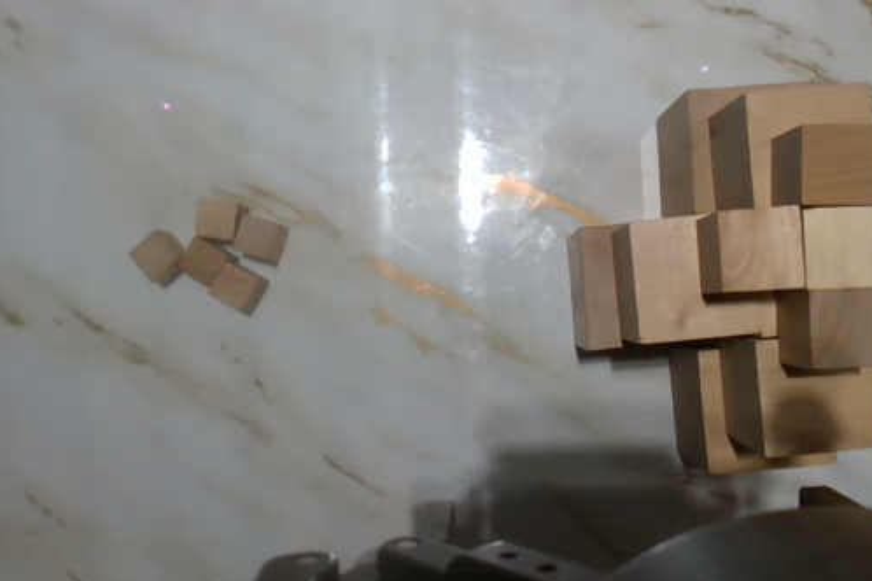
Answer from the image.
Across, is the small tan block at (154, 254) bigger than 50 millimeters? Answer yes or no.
No
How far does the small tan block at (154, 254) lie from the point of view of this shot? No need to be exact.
Roughly 410 millimeters
